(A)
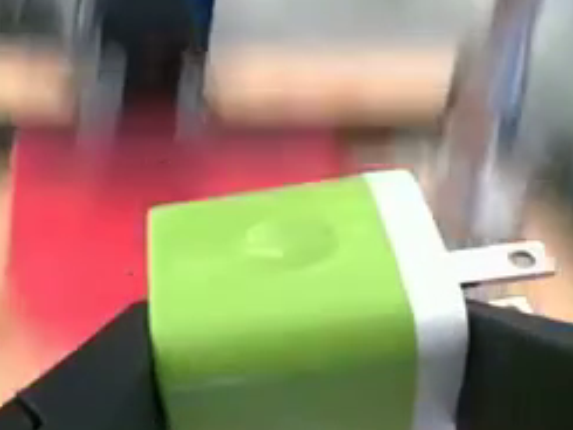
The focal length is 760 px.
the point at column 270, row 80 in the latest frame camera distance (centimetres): 86.2
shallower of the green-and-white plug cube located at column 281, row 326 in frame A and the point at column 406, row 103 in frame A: green-and-white plug cube located at column 281, row 326 in frame A
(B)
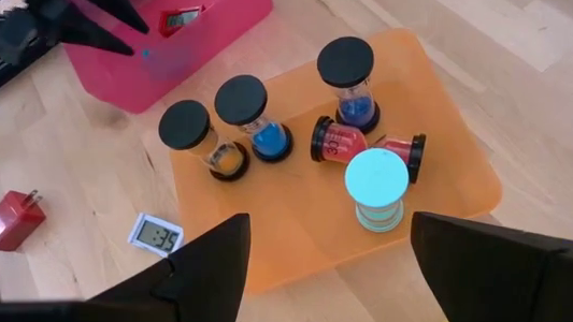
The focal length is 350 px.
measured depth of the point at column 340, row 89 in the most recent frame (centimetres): 28.7
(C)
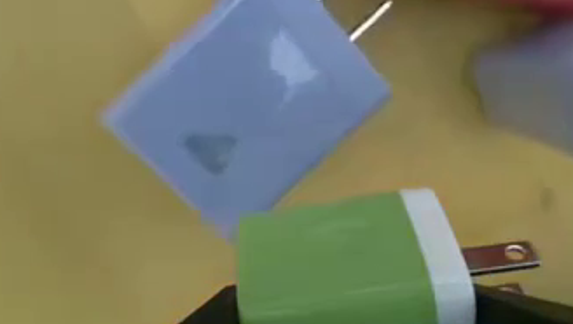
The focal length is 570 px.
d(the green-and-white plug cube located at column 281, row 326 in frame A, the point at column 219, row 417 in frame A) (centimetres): 1.5
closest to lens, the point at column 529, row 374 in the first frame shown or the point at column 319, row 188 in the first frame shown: point at column 529, row 374 in the first frame shown
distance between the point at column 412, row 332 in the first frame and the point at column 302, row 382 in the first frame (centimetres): 1.5
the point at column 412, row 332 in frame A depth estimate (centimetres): 9.3
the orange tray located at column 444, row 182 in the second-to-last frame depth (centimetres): 32.3
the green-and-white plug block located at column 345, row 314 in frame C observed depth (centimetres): 8.8
